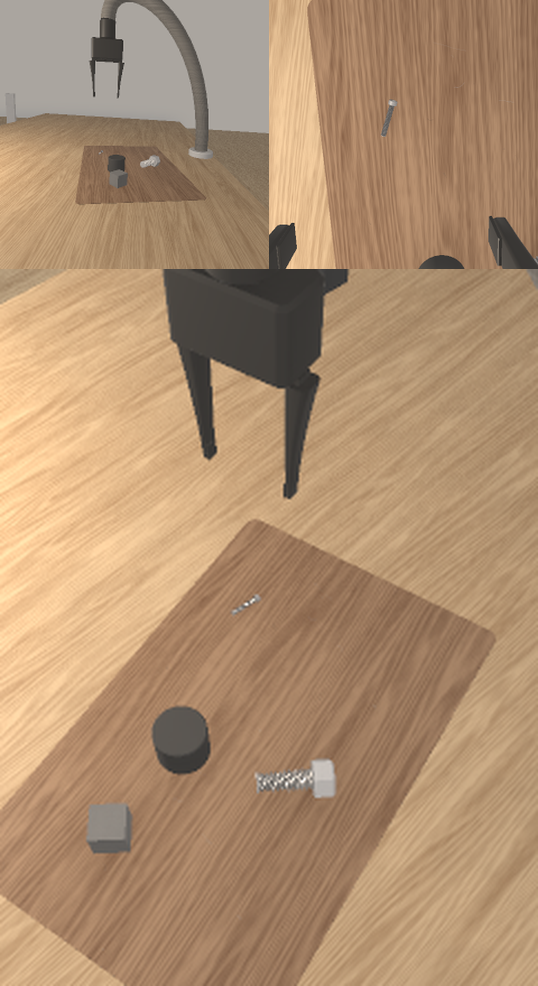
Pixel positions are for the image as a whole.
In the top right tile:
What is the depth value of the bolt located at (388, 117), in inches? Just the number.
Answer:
13.3
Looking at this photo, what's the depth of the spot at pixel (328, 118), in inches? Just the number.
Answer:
13.6
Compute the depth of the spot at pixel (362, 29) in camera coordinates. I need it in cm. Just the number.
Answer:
32.4
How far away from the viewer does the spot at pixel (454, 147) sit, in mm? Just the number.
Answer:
350
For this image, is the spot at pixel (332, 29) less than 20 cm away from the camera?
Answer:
No
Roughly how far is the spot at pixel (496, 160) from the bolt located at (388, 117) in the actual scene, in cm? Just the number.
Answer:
10.9
